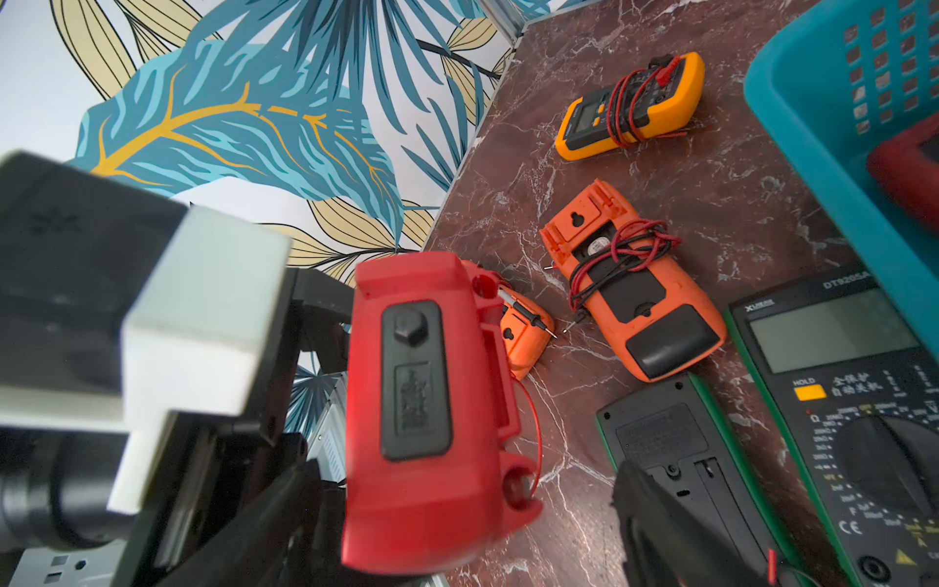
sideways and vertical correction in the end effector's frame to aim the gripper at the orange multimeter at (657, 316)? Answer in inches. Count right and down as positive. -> [+6.0, +1.8]
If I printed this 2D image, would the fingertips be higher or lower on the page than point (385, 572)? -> higher
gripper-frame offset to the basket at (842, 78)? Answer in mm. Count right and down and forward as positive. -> [+232, -105, +173]
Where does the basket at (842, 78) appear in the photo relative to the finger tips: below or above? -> above
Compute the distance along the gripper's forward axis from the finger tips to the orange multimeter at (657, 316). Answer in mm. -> 162
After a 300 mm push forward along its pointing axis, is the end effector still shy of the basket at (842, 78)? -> nope
